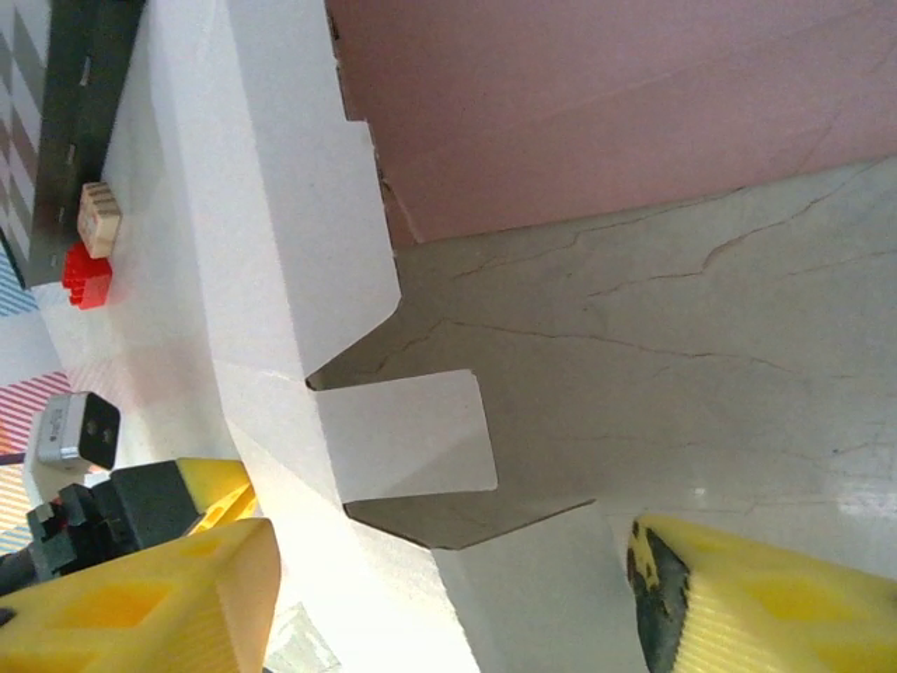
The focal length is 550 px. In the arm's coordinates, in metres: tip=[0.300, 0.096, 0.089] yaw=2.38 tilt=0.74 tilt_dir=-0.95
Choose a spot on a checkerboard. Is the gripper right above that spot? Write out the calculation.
Checkerboard: pixel (91, 84)
Going straight down, the gripper lands at: (649, 393)
Error right in the image ≈ -0.324 m
Error up in the image ≈ 0.103 m
Image right, in the arm's axes = (cos(yaw), sin(yaw)) = (cos(2.38), sin(2.38)) = (-0.724, 0.690)
Image up, in the arm's axes = (-sin(yaw), cos(yaw)) = (-0.690, -0.724)
Move = error right · image right + error up · image up = -0.324 · (-0.724, 0.690) + 0.103 · (-0.690, -0.724) = (0.164, -0.298) m
Goal = tip + move = (0.300, 0.096) + (0.164, -0.298) = (0.464, -0.202) m
Length of the move = √(0.164² + (-0.298)²) = 0.340 m
Lined up (within 0.02 m)? 0.340 ≥ 0.02, so no
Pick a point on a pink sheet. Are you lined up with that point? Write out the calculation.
Pink sheet: pixel (631, 98)
Going straight down, the gripper lands at: (649, 393)
Error right in the image ≈ -0.011 m
Error up in the image ≈ 0.074 m
Image right, in the arm's axes = (cos(yaw), sin(yaw)) = (cos(2.38), sin(2.38)) = (-0.724, 0.690)
Image up, in the arm's axes = (-sin(yaw), cos(yaw)) = (-0.690, -0.724)
Move = error right · image right + error up · image up = -0.011 · (-0.724, 0.690) + 0.074 · (-0.690, -0.724) = (-0.043, -0.061) m
Goal = tip + move = (0.300, 0.096) + (-0.043, -0.061) = (0.257, 0.035) m
Length of the move = √((-0.043)² + (-0.061)²) = 0.075 m
Lined up (within 0.02 m)? 0.075 ≥ 0.02, so no
